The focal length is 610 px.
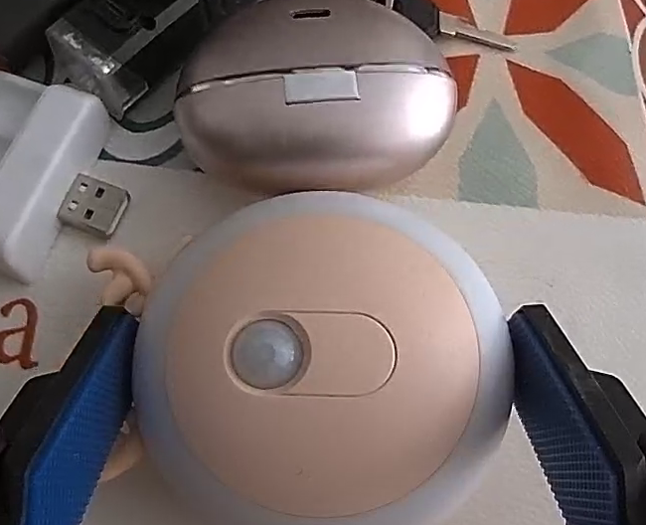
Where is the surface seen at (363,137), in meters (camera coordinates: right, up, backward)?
(0.008, 0.026, -0.125)

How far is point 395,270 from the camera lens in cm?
10.6

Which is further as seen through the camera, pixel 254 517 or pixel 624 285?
pixel 624 285

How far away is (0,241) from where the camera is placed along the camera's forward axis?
0.410 ft

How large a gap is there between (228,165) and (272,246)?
3.2cm

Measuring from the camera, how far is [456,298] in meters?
0.105

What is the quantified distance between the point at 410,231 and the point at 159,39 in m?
0.081

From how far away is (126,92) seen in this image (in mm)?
144

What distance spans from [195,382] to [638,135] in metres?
0.135

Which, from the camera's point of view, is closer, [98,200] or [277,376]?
[277,376]

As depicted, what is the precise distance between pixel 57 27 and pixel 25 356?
0.082 m

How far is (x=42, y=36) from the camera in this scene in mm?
143

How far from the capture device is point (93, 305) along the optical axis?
0.451 feet

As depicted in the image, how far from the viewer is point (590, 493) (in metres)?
0.078

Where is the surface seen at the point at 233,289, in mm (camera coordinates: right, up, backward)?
(-15, -5, -105)

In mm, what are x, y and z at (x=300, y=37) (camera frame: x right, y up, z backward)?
(-5, 49, -128)

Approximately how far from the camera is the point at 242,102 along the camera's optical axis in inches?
4.92

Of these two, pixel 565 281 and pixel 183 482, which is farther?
pixel 565 281

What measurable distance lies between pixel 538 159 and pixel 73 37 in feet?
0.407

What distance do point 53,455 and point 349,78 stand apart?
0.302 feet

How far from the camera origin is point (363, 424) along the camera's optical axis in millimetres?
97
